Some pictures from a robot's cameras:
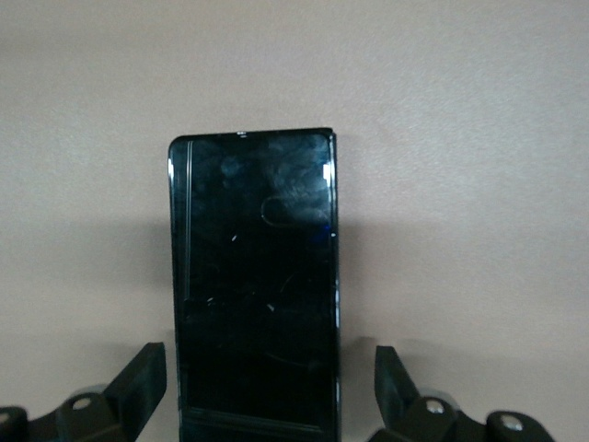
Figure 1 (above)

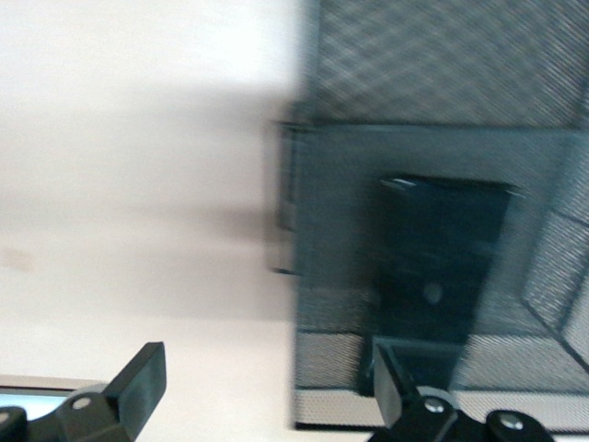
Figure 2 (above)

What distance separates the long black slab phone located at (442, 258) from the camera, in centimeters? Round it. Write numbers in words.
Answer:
twenty-one centimetres
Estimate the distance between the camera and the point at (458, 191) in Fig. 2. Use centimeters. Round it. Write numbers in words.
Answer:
nineteen centimetres
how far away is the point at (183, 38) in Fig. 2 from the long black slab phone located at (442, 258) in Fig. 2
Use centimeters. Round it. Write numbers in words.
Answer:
twenty-six centimetres
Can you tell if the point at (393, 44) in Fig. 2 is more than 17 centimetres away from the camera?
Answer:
yes
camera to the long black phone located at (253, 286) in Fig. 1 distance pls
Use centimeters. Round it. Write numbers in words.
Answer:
fourteen centimetres
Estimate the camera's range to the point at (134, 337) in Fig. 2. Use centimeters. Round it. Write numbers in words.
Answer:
forty centimetres
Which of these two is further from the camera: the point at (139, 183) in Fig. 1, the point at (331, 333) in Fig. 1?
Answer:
the point at (139, 183) in Fig. 1
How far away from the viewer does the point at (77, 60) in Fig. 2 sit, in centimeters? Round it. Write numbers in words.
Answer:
twenty-nine centimetres
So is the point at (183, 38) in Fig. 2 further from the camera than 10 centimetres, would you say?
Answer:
yes
